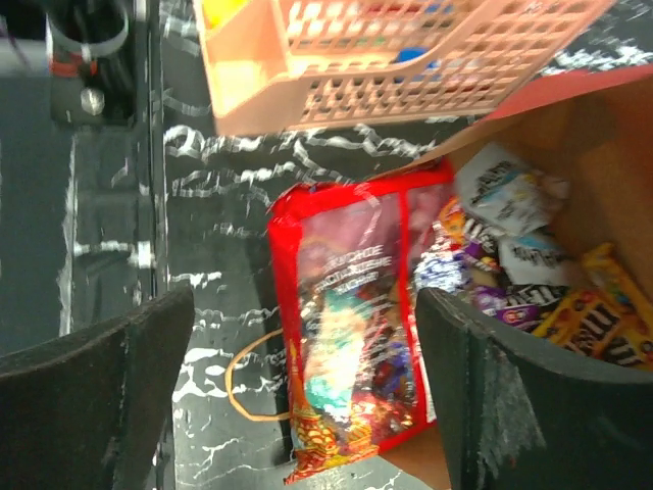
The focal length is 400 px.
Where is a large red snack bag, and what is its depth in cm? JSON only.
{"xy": [348, 244], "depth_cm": 28.0}
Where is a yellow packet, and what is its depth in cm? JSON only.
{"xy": [584, 324], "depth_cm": 36.7}
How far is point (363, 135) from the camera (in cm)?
42.2
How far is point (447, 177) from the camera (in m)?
0.31
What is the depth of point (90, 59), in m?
0.37
